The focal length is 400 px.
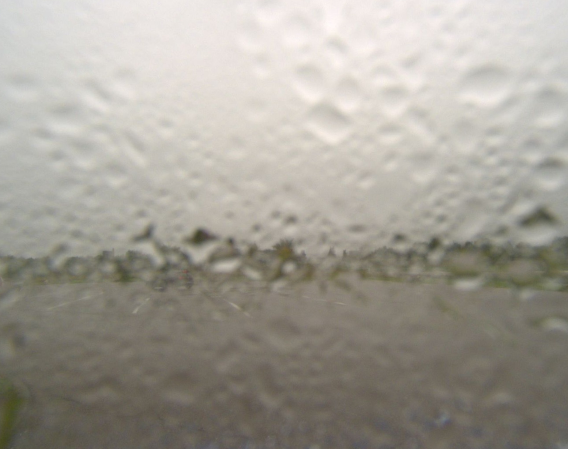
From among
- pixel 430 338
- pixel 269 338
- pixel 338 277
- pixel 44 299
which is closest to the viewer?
pixel 430 338

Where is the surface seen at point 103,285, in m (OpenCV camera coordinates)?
(-18.41, 6.34, 41.73)

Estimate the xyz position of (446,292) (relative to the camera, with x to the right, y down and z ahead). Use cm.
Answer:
(723, 305, 1732)

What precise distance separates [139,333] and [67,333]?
2009mm

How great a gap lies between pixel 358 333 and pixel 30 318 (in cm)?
1151

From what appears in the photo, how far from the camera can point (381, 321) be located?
10.3m

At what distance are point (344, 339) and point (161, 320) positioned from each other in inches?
259

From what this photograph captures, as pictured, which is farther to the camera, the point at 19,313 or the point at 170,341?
the point at 19,313

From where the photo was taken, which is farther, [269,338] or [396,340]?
[269,338]

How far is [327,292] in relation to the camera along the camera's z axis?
21772 mm

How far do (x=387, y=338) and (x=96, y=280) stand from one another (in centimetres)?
5070

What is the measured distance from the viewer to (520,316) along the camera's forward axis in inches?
398

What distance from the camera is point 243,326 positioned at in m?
10.5

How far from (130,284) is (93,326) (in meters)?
32.0

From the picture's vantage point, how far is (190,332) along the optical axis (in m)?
9.98

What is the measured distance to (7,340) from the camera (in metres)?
9.72

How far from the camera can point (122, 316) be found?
1385cm

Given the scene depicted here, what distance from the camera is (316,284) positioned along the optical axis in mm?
29467

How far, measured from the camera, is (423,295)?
55.1ft

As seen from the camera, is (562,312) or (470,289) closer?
(562,312)

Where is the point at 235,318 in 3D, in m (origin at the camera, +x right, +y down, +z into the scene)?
(-1.48, 2.92, 12.37)

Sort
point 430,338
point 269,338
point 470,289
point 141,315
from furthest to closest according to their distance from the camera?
point 470,289, point 141,315, point 269,338, point 430,338

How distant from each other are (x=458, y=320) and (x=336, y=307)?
4.82m
